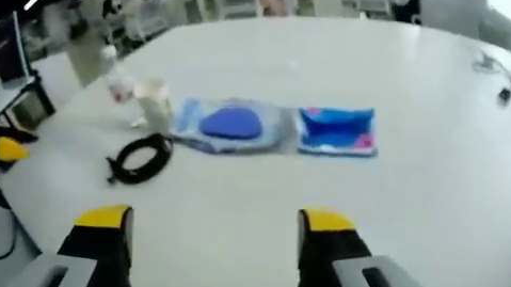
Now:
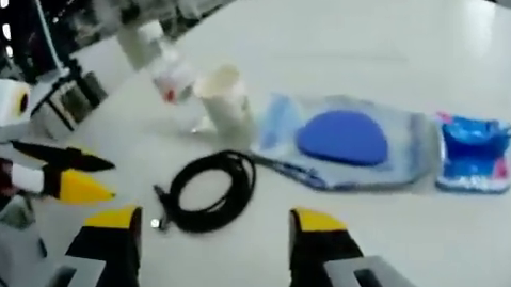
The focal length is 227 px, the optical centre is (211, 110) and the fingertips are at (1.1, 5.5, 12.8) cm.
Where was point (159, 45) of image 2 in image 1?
[113, 62]
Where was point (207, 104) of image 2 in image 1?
[141, 102]
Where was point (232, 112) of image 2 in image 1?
[158, 108]
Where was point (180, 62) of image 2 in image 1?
[126, 75]
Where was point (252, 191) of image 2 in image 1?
[170, 157]
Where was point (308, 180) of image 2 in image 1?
[204, 148]
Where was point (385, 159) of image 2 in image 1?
[258, 135]
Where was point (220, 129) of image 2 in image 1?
[151, 120]
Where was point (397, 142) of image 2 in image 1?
[268, 124]
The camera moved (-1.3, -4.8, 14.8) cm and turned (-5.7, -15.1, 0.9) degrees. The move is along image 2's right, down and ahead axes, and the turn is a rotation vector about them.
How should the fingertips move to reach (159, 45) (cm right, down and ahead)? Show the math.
Match in image 1: (113, 62)
Lens distortion: too large to triangulate
Depth by eye ≈ 28.5 cm
Right of the camera ≈ -6.8 cm
Down from the camera ≈ -8.7 cm
Offset = (right, down, depth) - fingertips = (-6.8, -8.7, 28.5) - (1.1, 5.5, 12.8) = (-7.9, -14.2, 15.7) cm
Between the fingers? no
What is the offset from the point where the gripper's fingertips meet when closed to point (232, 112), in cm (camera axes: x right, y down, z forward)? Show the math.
Match in image 1: (158, 108)
Lens distortion: small
Without the rotation = (158, 108) rotated by (5.7, 15.1, -0.9) degrees = (218, 86)
Parallax in y = 86 - 112 = -26 px
Pixels from centre = 86 - 110 = -24 px
Depth = (focal length * move down - pixels from centre * move ahead) / parallax = (227 * (-4.8) - (-24) * 14.8) / (-26) = (-1089.6 - (-355.2)) / (-26) = -734.4 / (-26) = 28.2 cm
Right of the camera = (x - centre x) * depth / focal length = (232 - 211) * 28.2 / 227 = 2.6 cm
Down from the camera = (y - centre y) * depth / focal length = (112 - 110) * 28.2 / 227 = 0.2 cm
Offset = (right, down, depth) - fingertips = (2.6, 0.2, 28.2) - (1.1, 5.5, 12.8) = (1.5, -5.3, 15.4) cm
Between the fingers? no
